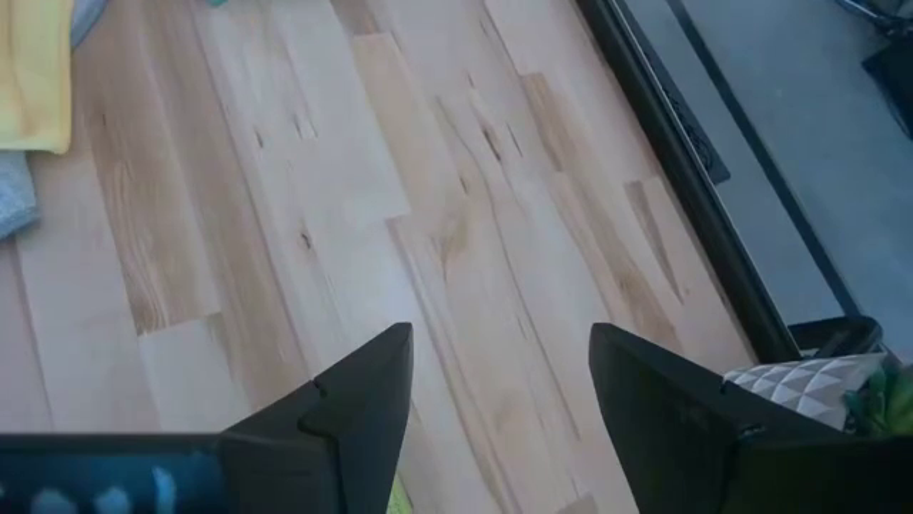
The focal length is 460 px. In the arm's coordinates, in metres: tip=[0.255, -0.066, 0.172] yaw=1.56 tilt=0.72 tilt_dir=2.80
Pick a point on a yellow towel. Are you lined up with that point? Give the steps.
Yellow towel: pixel (36, 106)
Where the gripper would land, going straight down: (390, 381)
Gap right in the picture ≈ -0.216 m
Gap up in the picture ≈ 0.152 m
Picture right, in the arm's axes = (cos(yaw), sin(yaw)) = (cos(1.56), sin(1.56)) = (0.011, 1.000)
Picture up, in the arm's axes = (-sin(yaw), cos(yaw)) = (-1.000, 0.011)
Move = gap right × picture right + gap up × picture up = -0.216 × (0.011, 1.000) + 0.152 × (-1.000, 0.011) = (-0.154, -0.214) m
Goal = tip + move = (0.255, -0.066) + (-0.154, -0.214) = (0.101, -0.280) m
Length of the move = √((-0.154)² + (-0.214)²) = 0.264 m
Lined up (within 0.02 m)? 0.264 ≥ 0.02, so no
